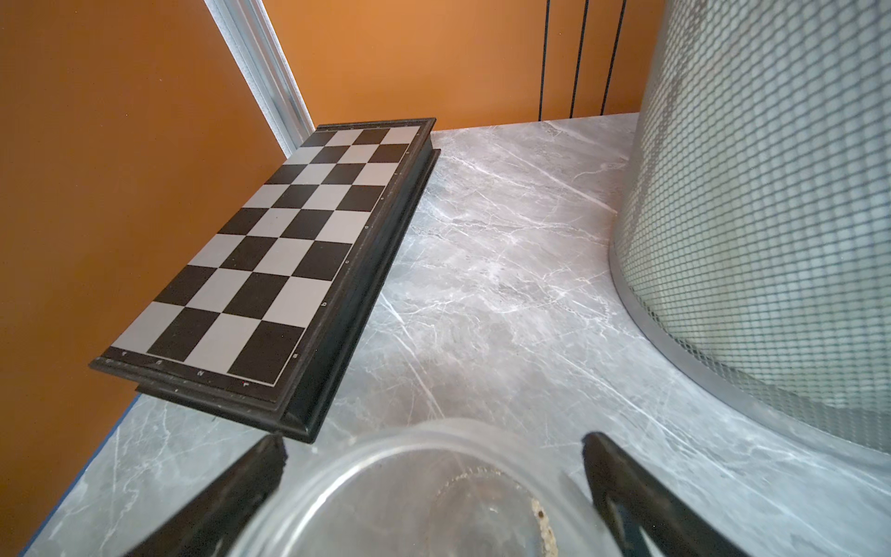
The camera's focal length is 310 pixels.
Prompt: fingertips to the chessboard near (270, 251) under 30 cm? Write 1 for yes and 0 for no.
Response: 1

